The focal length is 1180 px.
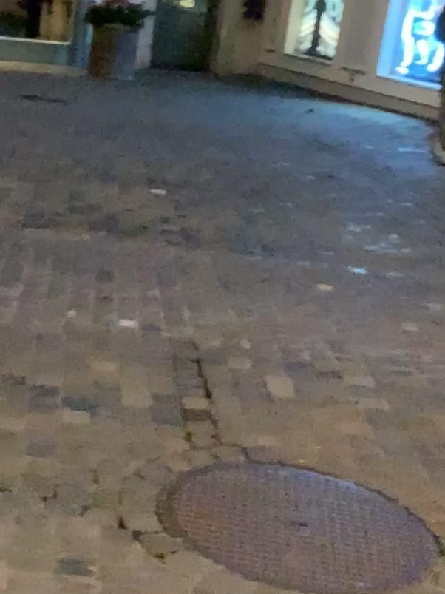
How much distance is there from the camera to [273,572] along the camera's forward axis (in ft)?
9.44

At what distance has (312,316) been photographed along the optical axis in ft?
16.2

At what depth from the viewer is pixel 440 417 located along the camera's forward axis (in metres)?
4.06

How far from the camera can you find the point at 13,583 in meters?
2.62

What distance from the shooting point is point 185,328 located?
455 cm

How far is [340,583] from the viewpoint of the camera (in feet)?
9.42

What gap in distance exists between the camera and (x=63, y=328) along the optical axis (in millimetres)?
4337
